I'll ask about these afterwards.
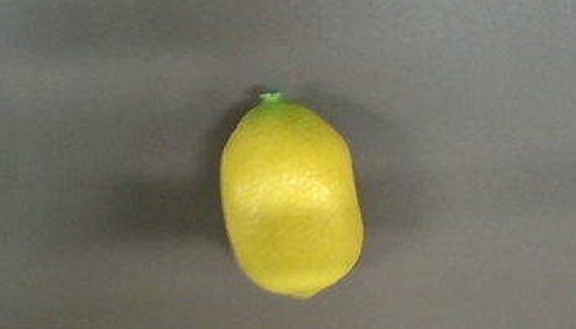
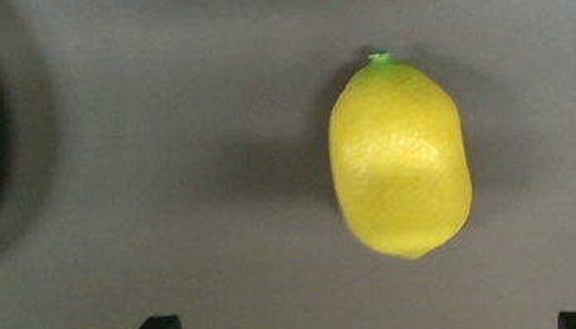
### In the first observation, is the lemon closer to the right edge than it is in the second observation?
no

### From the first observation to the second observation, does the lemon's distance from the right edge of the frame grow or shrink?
shrink

